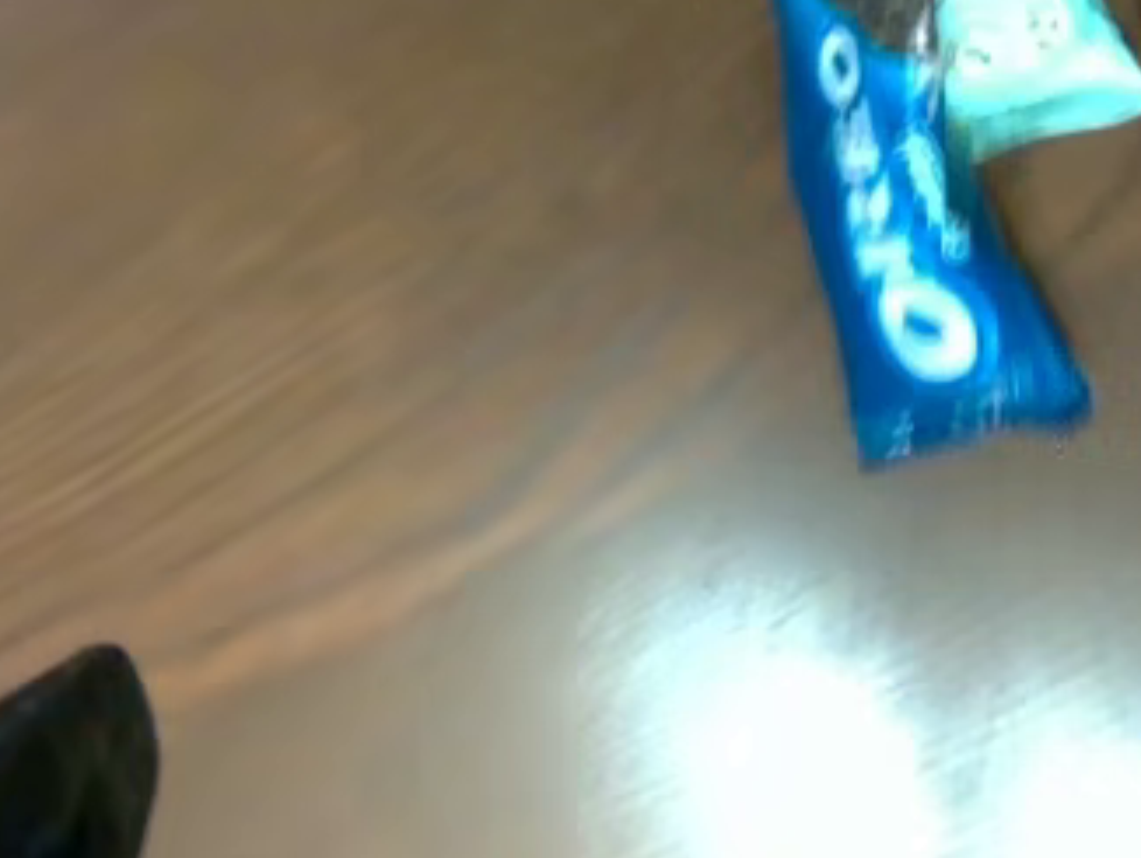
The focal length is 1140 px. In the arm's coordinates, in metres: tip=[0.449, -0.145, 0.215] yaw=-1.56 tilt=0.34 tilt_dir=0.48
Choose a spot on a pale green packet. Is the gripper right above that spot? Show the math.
Pale green packet: at (1044, 71)
Spot straight below the gripper: (809, 323)
Offset right in the image ≈ 0.057 m
Offset up in the image ≈ 0.067 m
Image right, in the arm's axes = (cos(yaw), sin(yaw)) = (cos(-1.56), sin(-1.56)) = (0.011, -1.000)
Image up, in the arm's axes = (-sin(yaw), cos(yaw)) = (1.000, 0.011)
Move = offset right × image right + offset up × image up = 0.057 × (0.011, -1.000) + 0.067 × (1.000, 0.011) = (0.068, -0.056) m
Goal = tip + move = (0.449, -0.145) + (0.068, -0.056) = (0.517, -0.201) m
Distance to move = √(0.068² + (-0.056)²) = 0.088 m
Lined up (within 0.02 m)? 0.088 ≥ 0.02, so no
